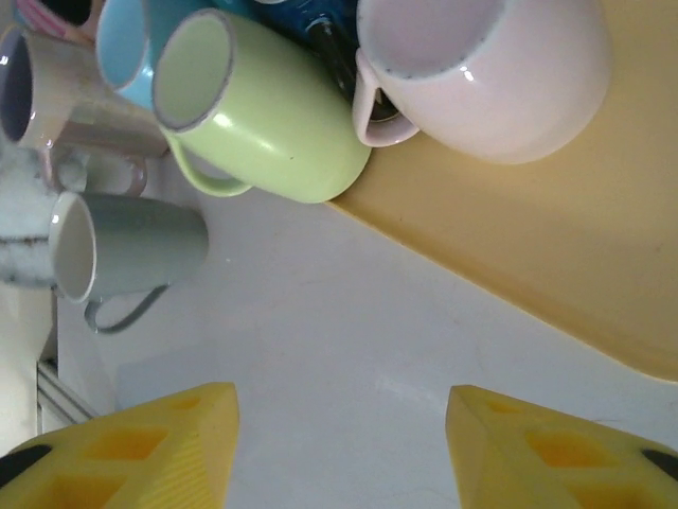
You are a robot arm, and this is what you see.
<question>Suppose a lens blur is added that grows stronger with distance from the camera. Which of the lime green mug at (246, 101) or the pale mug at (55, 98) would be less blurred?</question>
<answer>the lime green mug</answer>
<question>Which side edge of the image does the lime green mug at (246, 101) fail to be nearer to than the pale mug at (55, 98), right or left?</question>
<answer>left</answer>
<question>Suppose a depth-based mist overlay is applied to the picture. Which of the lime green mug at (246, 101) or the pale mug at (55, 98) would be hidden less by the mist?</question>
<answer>the lime green mug</answer>
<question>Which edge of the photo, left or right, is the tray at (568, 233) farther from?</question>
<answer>left</answer>
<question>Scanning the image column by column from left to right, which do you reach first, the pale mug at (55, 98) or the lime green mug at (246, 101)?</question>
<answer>the pale mug</answer>
